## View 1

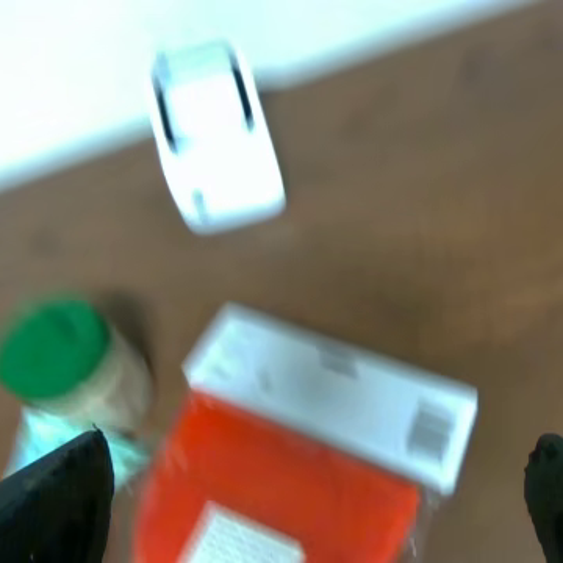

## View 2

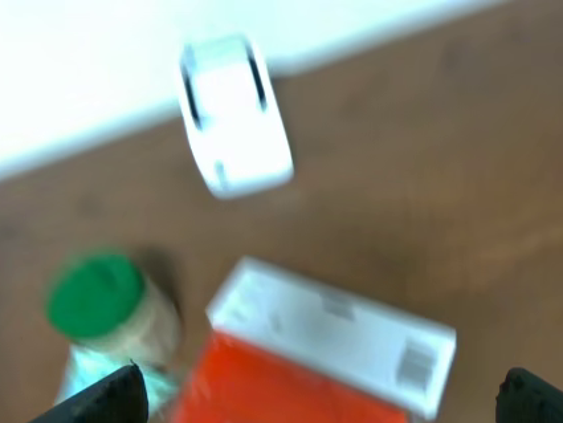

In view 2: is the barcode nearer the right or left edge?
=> right
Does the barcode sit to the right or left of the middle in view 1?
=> right
